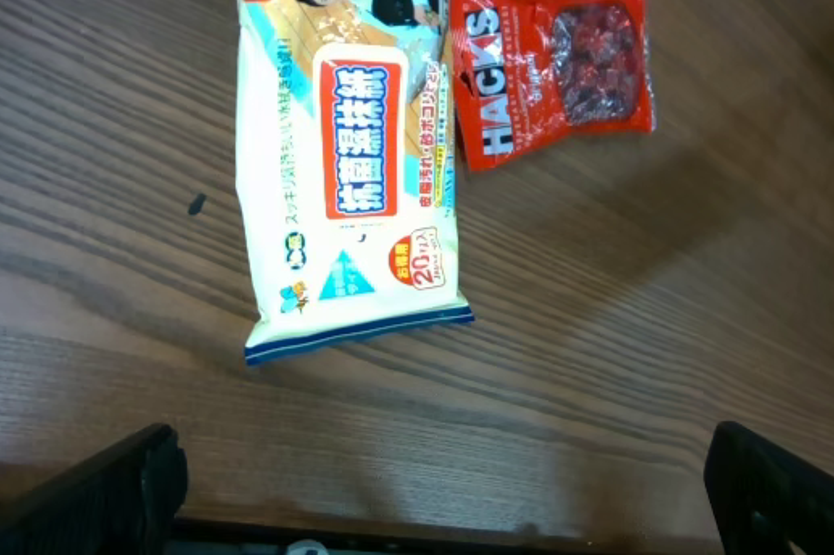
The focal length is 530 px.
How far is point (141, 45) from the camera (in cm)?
25.9
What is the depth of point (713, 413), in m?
0.485
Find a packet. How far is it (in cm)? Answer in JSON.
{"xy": [346, 173], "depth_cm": 28.1}
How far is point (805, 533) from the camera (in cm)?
7.0
